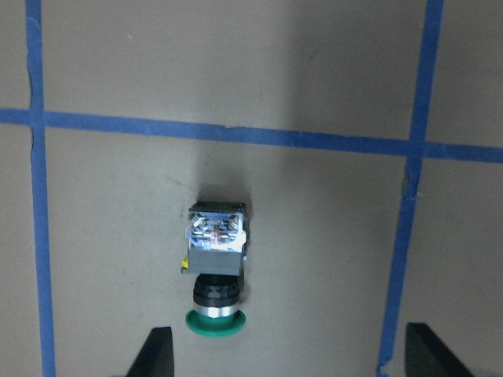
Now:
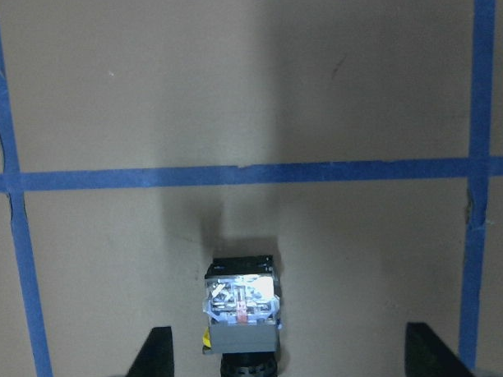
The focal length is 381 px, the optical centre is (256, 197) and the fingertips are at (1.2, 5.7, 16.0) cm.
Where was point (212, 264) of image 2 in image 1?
[196, 203]
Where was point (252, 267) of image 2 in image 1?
[228, 208]
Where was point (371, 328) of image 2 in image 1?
[319, 272]
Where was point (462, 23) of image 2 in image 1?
[413, 32]
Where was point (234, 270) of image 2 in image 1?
[213, 208]
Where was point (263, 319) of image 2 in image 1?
[232, 248]
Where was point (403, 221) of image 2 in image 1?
[352, 186]
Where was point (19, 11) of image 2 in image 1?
out of view
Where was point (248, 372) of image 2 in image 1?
[215, 290]
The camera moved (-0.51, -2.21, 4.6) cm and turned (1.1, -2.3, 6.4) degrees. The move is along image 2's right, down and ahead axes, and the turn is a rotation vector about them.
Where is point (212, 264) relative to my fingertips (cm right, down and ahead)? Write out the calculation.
Same point in image 1: (196, 203)
Lens distortion: small
Without the rotation = (196, 203) rotated by (-1.1, 2.3, -6.4) degrees = (213, 216)
Parallax in y = 216 - 264 = -48 px
Pixels from centre = 216 - 197 = 19 px
Depth = (focal length * move down - pixels from centre * move ahead) / parallax = (381 * (-2.21) - 19 * 4.6) / (-48) = (-842.01 - 87.4) / (-48) = -929.41 / (-48) = 19.4 cm
Right of the camera = (x - centre x) * depth / focal length = (212 - 256) * 19.4 / 381 = -2.2 cm
Down from the camera = (y - centre y) * depth / focal length = (264 - 197) * 19.4 / 381 = 3.4 cm
Offset = (right, down, depth) - fingertips = (-2.2, 3.4, 19.4) - (1.2, 5.7, 16.0) = (-3.4, -2.3, 3.4) cm
Between the fingers? no
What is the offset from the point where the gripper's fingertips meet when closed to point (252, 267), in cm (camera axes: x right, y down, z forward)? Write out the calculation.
Same point in image 1: (228, 208)
Lens distortion: small
Without the rotation = (228, 208) rotated by (-1.1, 2.3, -6.4) degrees = (245, 217)
Parallax in y = 217 - 267 = -50 px
Pixels from centre = 217 - 197 = 20 px
Depth = (focal length * move down - pixels from centre * move ahead) / parallax = (381 * (-2.21) - 20 * 4.6) / (-50) = (-842.01 - 92) / (-50) = -934.01 / (-50) = 18.7 cm
Right of the camera = (x - centre x) * depth / focal length = (252 - 256) * 18.7 / 381 = -0.2 cm
Down from the camera = (y - centre y) * depth / focal length = (267 - 197) * 18.7 / 381 = 3.4 cm
Offset = (right, down, depth) - fingertips = (-0.2, 3.4, 18.7) - (1.2, 5.7, 16.0) = (-1.4, -2.3, 2.7) cm
Between the fingers? no
